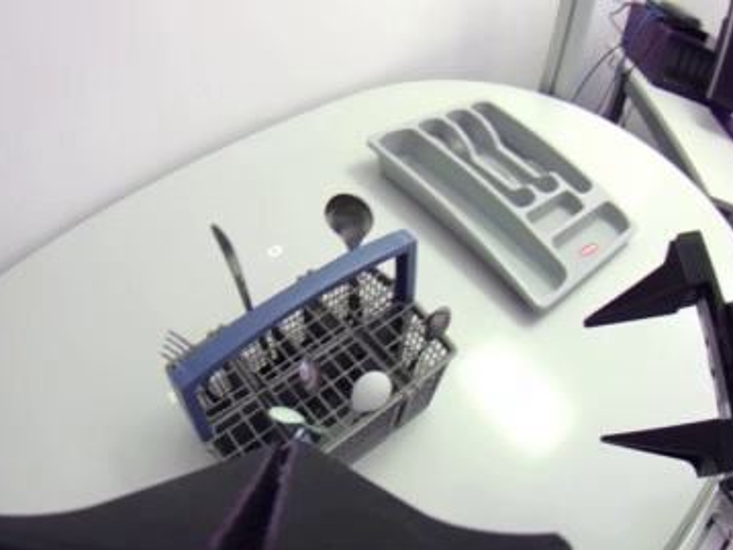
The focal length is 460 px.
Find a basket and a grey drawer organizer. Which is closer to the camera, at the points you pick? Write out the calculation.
Basket: at (341, 319), depth ≈ 40.9 cm
Grey drawer organizer: at (476, 166), depth ≈ 66.4 cm
Comparison: 40.9 < 66.4
Closer: basket
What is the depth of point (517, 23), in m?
0.927
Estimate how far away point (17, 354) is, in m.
0.561
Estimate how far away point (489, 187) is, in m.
0.591
